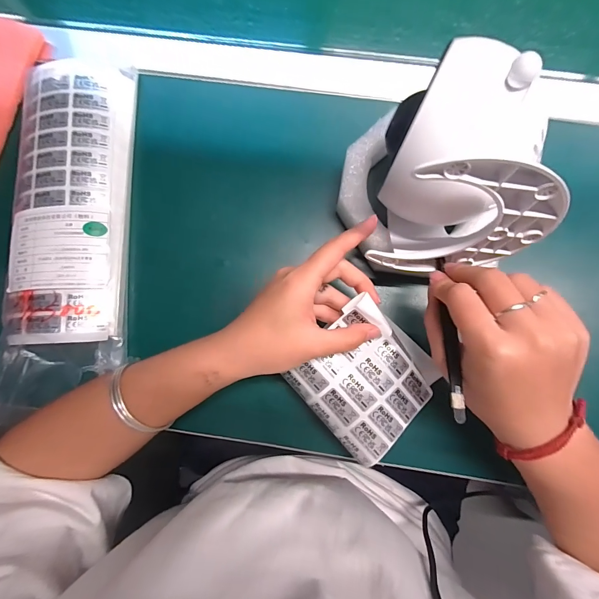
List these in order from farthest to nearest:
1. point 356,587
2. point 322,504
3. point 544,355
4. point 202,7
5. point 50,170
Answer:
point 202,7
point 50,170
point 322,504
point 356,587
point 544,355

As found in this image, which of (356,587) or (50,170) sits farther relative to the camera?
(50,170)

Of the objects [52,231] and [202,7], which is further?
[202,7]

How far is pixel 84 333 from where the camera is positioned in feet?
0.951

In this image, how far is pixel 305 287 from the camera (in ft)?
0.750

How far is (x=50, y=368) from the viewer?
0.295 meters

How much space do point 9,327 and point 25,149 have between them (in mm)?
170

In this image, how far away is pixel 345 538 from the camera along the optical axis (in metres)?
0.241

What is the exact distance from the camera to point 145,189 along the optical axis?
0.330 m

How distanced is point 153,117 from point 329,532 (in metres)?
0.417

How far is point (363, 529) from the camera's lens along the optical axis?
245 mm

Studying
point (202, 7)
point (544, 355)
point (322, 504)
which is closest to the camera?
point (544, 355)

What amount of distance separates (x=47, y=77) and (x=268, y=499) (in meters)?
0.440

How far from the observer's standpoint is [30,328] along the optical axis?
280mm

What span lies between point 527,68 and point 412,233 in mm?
120

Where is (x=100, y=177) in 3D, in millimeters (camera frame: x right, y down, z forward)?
(-187, -114, 304)

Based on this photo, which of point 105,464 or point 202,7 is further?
point 202,7

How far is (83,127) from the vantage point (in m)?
0.304

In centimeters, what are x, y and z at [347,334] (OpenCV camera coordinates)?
(3.6, 2.6, 24.1)

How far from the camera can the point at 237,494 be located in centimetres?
26.1

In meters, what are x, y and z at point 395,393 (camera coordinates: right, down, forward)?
(0.077, 0.076, 0.260)

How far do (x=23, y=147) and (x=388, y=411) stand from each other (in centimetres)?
41.4

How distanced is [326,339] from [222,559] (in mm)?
161
